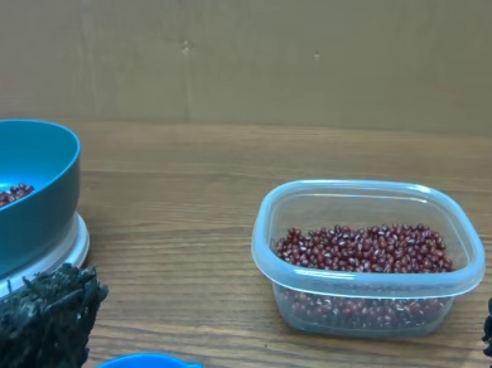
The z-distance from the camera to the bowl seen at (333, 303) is 26 centimetres.
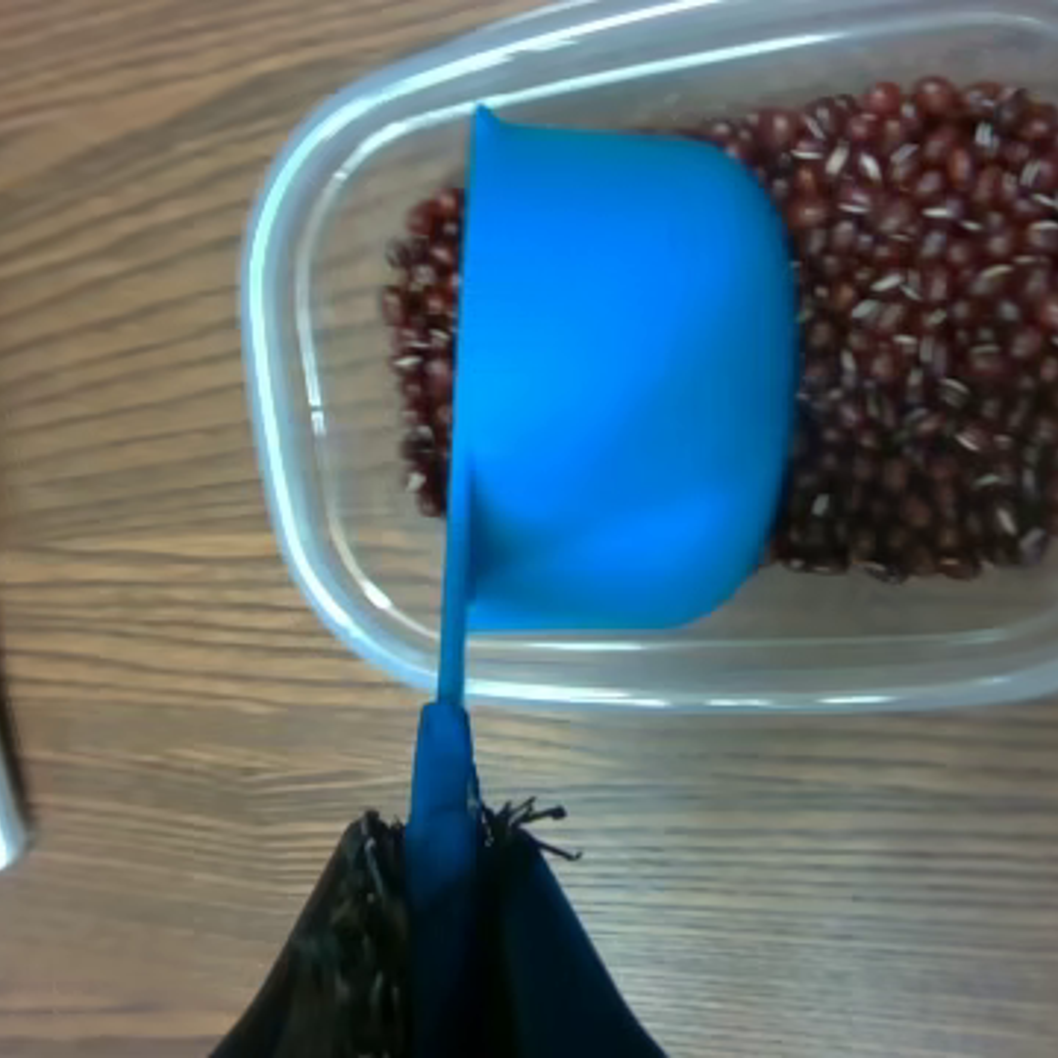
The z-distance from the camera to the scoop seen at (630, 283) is 13 centimetres.
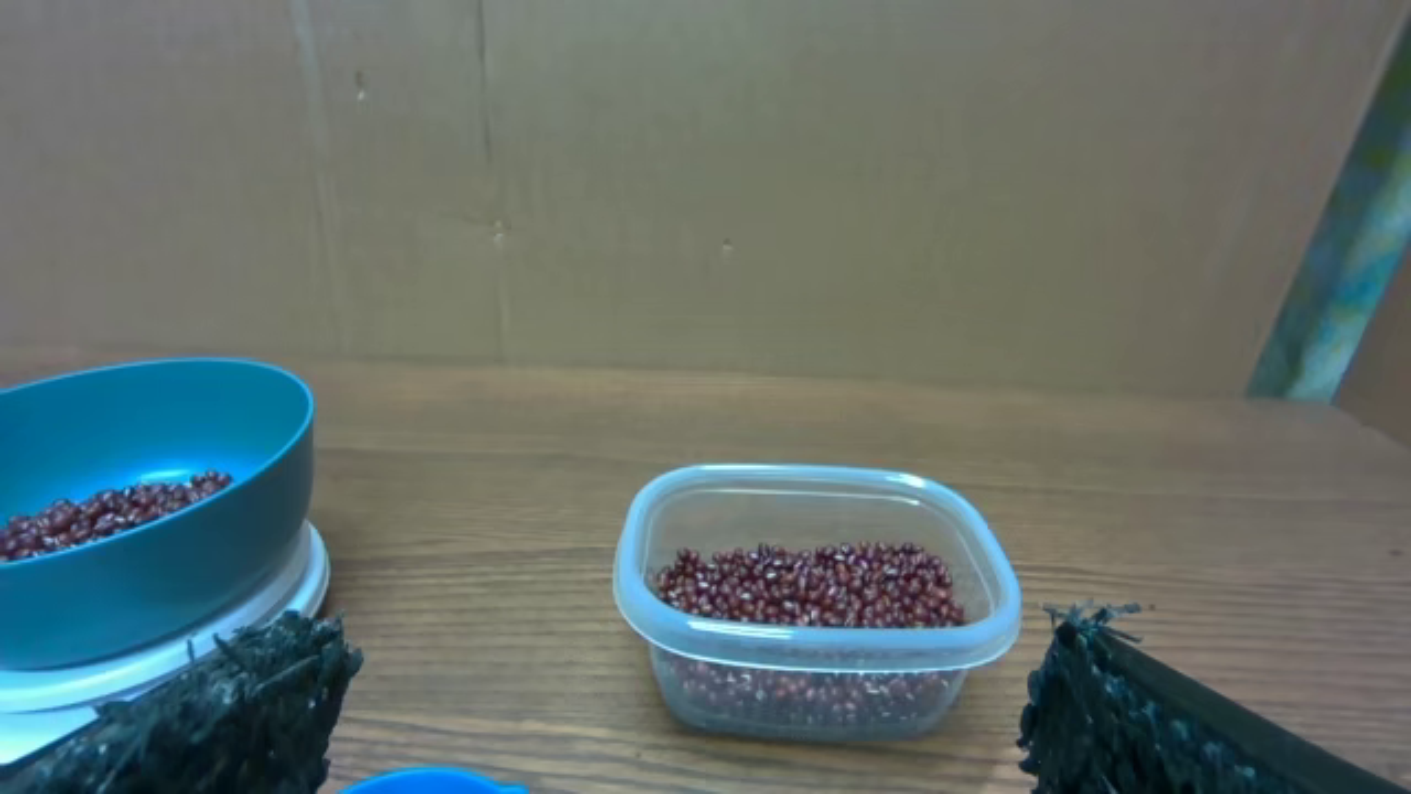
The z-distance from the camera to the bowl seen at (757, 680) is 26 centimetres.
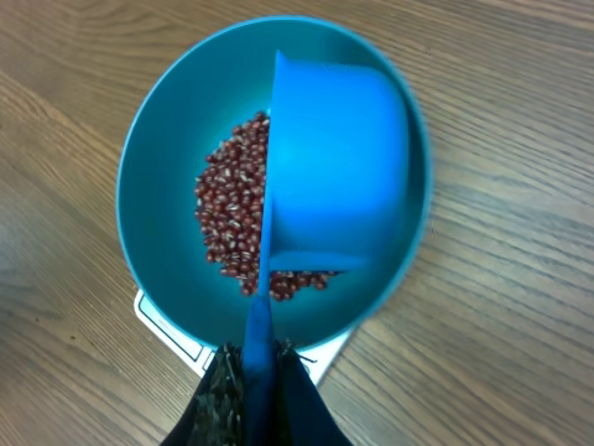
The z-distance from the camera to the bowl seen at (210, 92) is 24 centimetres.
